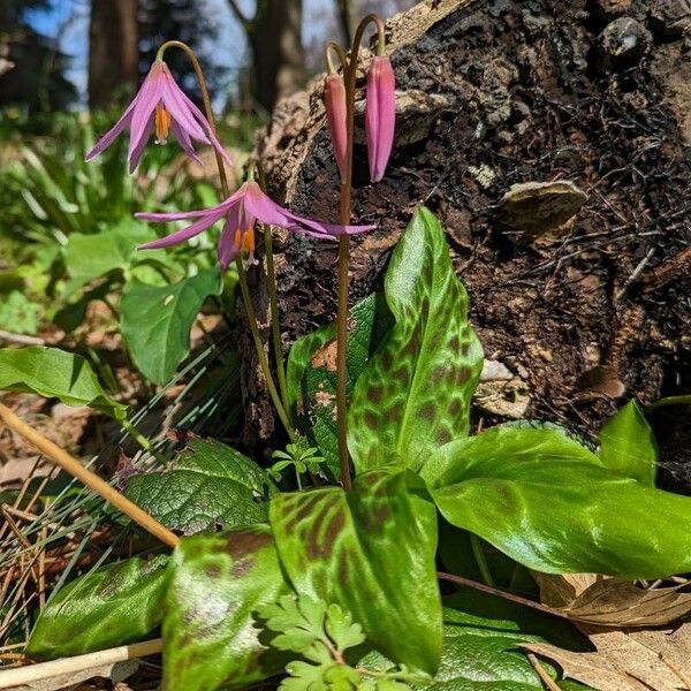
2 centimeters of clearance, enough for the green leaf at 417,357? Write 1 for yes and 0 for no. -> 0
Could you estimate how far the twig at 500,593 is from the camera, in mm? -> Looks like 325 millimeters.
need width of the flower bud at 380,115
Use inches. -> Somewhere near 0.3 inches.
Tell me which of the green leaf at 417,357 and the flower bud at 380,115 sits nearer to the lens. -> The flower bud sits closer.
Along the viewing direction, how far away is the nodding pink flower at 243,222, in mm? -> About 325 millimeters from the camera.
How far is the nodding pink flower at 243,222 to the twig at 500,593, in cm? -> 13.0 centimeters or so.
